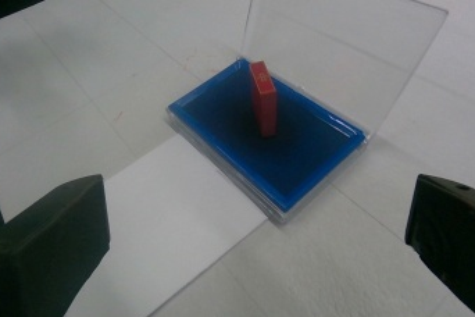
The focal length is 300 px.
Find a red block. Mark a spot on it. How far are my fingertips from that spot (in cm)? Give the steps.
Where the fingertips would meet: pixel (252, 184), depth: about 11.2 cm
Red block: pixel (263, 86), depth: about 18.9 cm
Ahead = object depth - fingertip depth = 18.9 - 11.2 = 7.7 cm
Right of the fingertips: about 1.3 cm
Down from the fingertips: about -5.6 cm
Distance = sqrt(ahead^2 + right^2 + down^2) = sqrt(7.7^2 + 1.3^2 + (-5.6)^2) = 9.6 cm
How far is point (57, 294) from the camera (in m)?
0.067
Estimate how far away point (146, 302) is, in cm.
18.2
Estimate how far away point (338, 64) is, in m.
0.244
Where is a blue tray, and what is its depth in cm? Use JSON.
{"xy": [284, 163], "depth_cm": 20.6}
